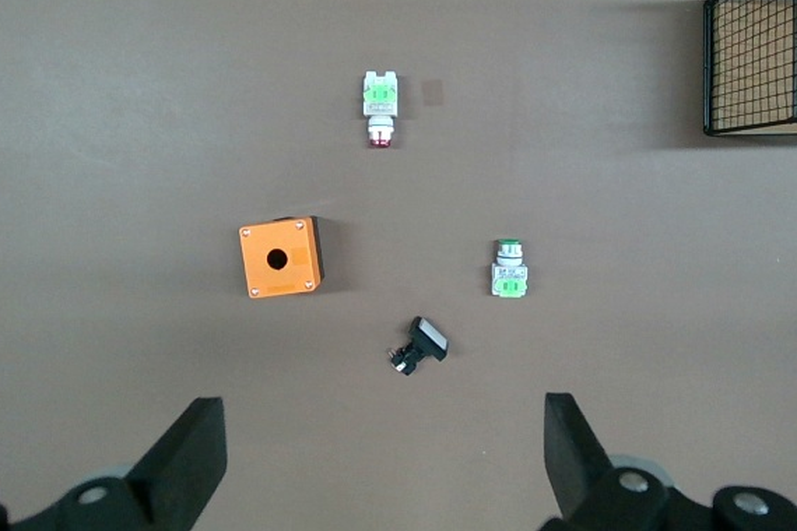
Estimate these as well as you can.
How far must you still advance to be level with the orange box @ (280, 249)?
Roughly 41.1cm.

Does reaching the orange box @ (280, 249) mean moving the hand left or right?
Left.

